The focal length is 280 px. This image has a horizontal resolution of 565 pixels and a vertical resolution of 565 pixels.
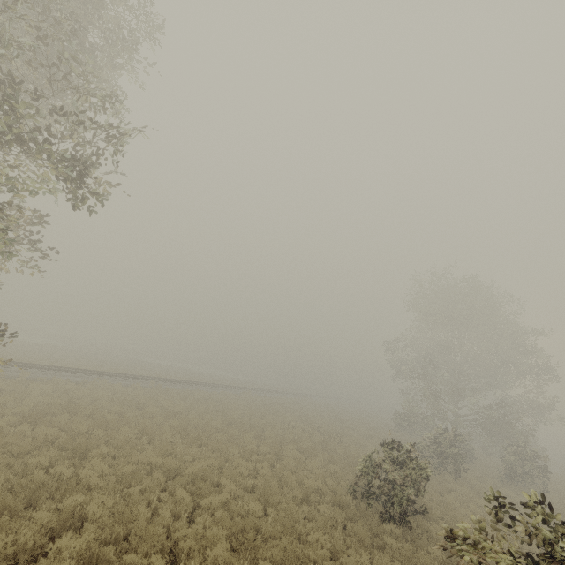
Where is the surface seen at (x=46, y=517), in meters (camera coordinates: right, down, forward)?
(-5.44, 5.42, 6.51)

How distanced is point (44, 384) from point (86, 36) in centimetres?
2035

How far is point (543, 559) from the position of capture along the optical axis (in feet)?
15.5

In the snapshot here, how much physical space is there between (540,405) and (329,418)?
68.5 ft

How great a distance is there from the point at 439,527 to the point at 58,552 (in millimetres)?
12179

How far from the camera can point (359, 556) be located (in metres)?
7.52

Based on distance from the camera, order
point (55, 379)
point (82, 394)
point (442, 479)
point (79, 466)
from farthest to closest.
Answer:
1. point (55, 379)
2. point (82, 394)
3. point (442, 479)
4. point (79, 466)

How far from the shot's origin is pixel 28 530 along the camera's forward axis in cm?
587

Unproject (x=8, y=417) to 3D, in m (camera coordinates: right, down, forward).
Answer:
(-10.95, 5.38, 11.29)

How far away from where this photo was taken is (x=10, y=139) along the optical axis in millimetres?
6473

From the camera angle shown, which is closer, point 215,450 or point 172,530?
point 172,530

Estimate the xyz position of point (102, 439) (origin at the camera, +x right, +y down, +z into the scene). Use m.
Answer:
(-7.50, 6.54, 11.80)

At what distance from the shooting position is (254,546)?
284 inches

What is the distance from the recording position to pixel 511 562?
14.0 feet

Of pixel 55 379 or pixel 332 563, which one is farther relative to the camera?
pixel 55 379

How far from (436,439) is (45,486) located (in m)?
21.1

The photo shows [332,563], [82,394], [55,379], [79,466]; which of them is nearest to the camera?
[332,563]

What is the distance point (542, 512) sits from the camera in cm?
459

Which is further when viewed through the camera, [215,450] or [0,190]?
[215,450]
